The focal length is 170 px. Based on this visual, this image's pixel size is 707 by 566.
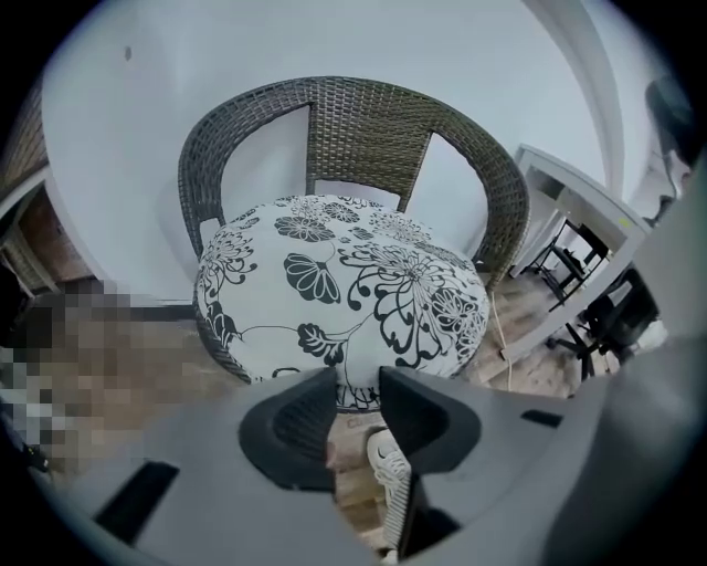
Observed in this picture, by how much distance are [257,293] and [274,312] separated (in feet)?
0.073

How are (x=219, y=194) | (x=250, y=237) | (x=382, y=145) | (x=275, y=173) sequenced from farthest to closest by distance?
(x=275, y=173)
(x=382, y=145)
(x=219, y=194)
(x=250, y=237)

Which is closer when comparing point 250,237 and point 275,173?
point 250,237

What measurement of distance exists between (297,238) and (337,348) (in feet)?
0.431

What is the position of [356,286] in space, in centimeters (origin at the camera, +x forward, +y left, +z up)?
(14.0, 0.0, -0.3)

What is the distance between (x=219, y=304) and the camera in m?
0.108

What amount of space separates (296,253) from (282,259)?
1.6 centimetres

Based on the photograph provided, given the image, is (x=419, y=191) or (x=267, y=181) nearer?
(x=267, y=181)

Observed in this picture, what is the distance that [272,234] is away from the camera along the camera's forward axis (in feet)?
0.580

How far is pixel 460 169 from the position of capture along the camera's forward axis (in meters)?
0.456

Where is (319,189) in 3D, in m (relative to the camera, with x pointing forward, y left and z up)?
(0.362, 0.086, 0.224)

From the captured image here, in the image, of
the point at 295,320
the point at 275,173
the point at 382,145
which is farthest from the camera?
the point at 275,173

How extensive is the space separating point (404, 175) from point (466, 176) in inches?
13.94

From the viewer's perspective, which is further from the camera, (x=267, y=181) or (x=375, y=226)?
(x=267, y=181)

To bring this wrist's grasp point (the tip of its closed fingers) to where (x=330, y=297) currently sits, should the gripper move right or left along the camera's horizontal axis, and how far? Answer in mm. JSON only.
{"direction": "left", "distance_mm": 28}

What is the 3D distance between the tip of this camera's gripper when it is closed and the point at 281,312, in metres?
0.070

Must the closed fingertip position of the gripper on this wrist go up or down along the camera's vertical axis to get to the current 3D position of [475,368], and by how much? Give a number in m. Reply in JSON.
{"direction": "down", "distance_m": 0.294}

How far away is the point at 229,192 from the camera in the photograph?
1.145 feet

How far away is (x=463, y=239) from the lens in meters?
0.727

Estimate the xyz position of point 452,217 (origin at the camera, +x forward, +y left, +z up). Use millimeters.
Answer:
(632, -417, 285)

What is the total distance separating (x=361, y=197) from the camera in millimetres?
388

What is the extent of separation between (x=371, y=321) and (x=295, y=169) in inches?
16.81

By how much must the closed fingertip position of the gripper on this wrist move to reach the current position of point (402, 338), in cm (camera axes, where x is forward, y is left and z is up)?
(0.9, -2.7, 1.1)

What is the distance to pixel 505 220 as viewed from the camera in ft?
0.675

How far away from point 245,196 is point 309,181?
0.196 metres

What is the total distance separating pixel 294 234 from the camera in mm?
188

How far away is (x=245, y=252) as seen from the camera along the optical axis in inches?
5.75
